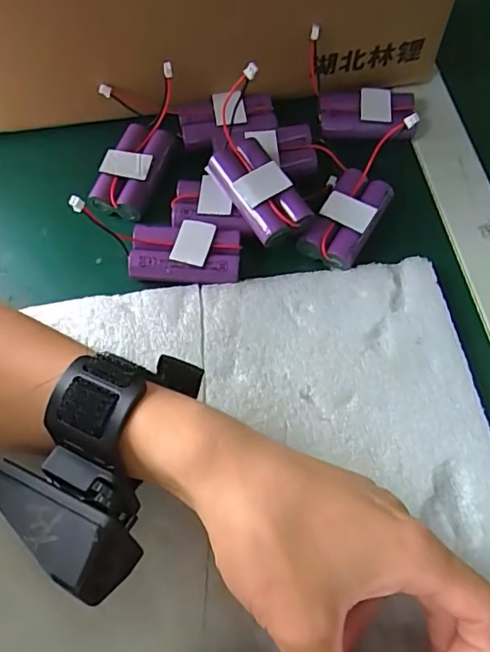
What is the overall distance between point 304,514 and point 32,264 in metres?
0.240

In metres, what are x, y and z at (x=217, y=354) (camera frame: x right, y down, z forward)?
(-0.015, 0.016, 0.290)

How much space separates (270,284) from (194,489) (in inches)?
6.09

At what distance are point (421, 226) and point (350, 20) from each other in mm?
137

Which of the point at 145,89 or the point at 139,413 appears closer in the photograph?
the point at 139,413

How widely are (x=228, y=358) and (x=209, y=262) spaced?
60 mm

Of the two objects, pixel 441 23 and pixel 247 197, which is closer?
pixel 247 197

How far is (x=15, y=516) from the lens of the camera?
0.213 meters

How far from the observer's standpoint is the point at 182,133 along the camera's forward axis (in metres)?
0.359

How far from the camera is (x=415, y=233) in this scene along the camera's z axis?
328mm

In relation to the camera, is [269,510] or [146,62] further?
[146,62]

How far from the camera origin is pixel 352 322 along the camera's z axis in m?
0.298

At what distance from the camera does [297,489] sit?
0.616 feet

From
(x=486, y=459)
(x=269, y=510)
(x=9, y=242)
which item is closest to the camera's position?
(x=269, y=510)

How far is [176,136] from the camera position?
358 mm

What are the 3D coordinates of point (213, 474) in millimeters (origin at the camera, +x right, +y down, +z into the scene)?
(-11, 53, 186)

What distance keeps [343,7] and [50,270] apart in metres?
0.243

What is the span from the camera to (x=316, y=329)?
0.297m

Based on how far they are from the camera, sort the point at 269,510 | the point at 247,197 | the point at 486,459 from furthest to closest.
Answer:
1. the point at 247,197
2. the point at 486,459
3. the point at 269,510

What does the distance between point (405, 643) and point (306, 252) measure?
0.695 feet

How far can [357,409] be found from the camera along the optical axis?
0.277 metres

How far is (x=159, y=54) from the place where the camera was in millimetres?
320

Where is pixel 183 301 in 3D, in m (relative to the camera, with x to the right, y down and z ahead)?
(-0.036, -0.014, 0.305)
